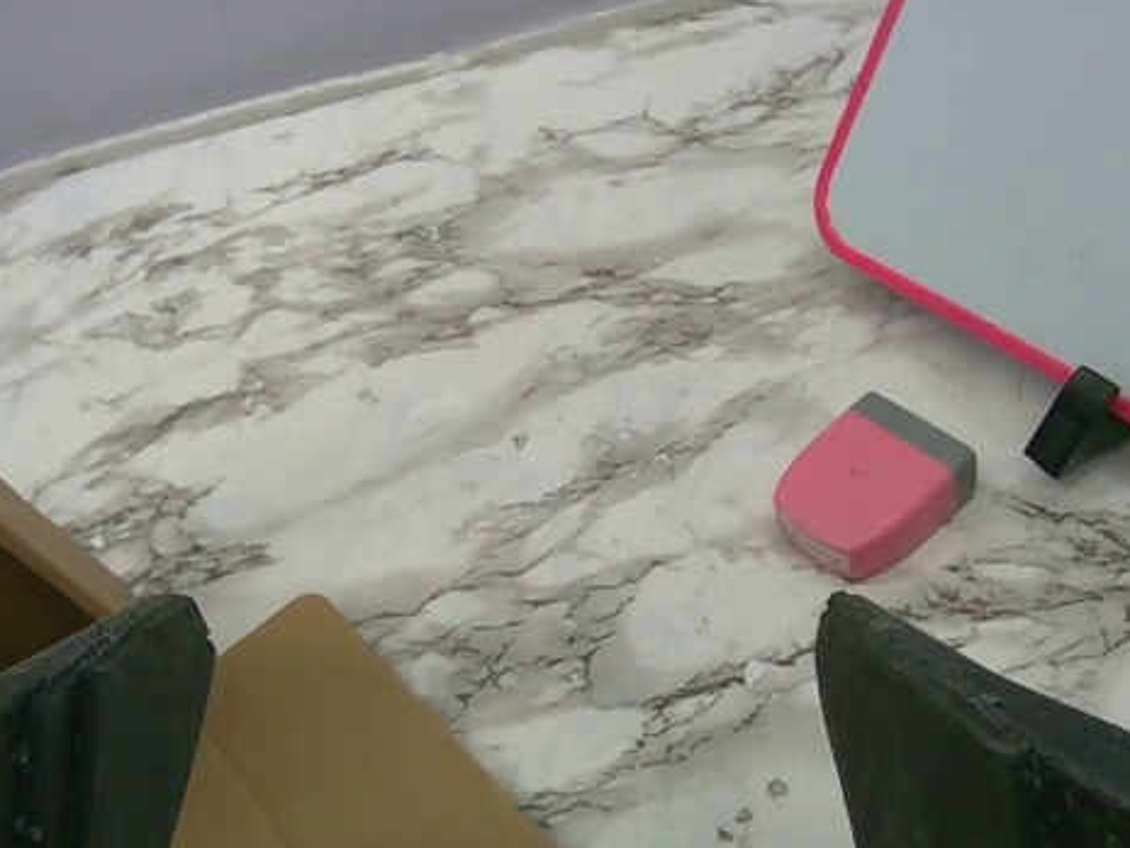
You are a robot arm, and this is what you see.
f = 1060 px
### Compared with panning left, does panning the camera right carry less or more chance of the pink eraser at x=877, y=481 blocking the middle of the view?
more

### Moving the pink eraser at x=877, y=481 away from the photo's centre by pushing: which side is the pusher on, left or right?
left

